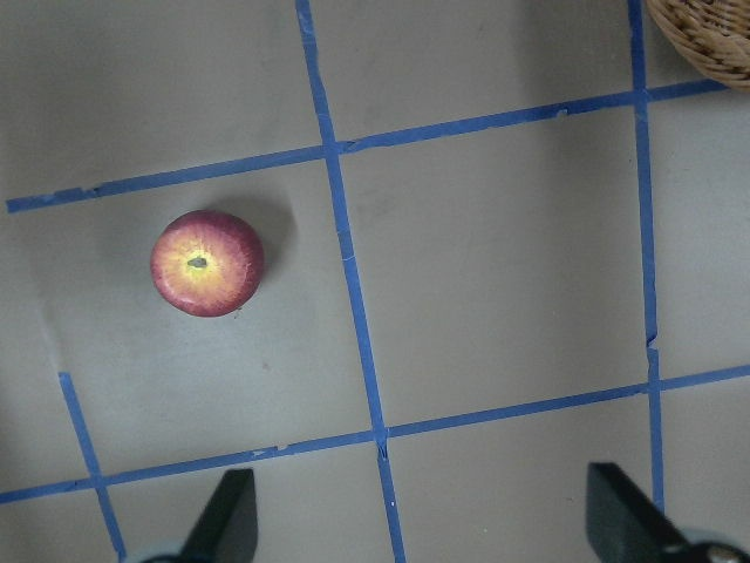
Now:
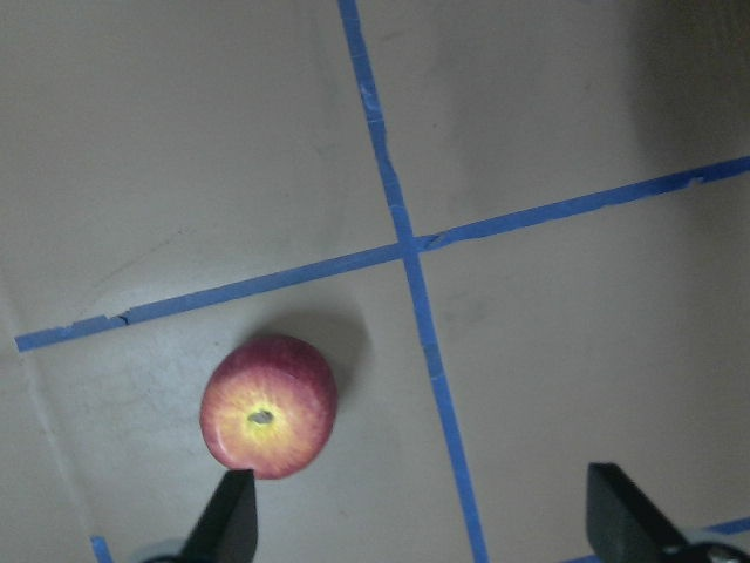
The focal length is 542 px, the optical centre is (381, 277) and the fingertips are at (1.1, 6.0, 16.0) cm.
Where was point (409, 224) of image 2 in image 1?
[332, 130]
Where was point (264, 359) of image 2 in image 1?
[203, 219]
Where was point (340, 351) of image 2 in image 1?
[270, 231]
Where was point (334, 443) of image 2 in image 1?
[262, 306]
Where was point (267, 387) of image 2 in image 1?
[204, 239]
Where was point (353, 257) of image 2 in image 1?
[285, 154]
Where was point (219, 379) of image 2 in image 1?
[167, 231]
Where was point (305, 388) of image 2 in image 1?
[233, 243]
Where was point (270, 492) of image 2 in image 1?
[207, 343]
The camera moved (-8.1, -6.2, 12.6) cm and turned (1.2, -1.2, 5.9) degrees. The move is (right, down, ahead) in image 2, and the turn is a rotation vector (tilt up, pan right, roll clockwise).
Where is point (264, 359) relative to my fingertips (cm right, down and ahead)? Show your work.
Same point in image 1: (203, 219)
Lens distortion: small
Without the rotation = (203, 219) rotated by (-1.2, 1.2, -5.9) degrees = (211, 249)
Parallax in y = 249 - 359 = -110 px
Pixels from centre = 249 - 277 = -28 px
Depth = (focal length * move down - pixels from centre * move ahead) / parallax = (542 * (-6.2) - (-28) * 12.6) / (-110) = (-3360.4 - (-352.8)) / (-110) = -3007.6 / (-110) = 27.3 cm
Right of the camera = (x - centre x) * depth / focal length = (264 - 381) * 27.3 / 542 = -5.9 cm
Down from the camera = (y - centre y) * depth / focal length = (359 - 277) * 27.3 / 542 = 4.1 cm
Offset = (right, down, depth) - fingertips = (-5.9, 4.1, 27.3) - (1.1, 6.0, 16.0) = (-7.0, -1.9, 11.3) cm
Between the fingers? no
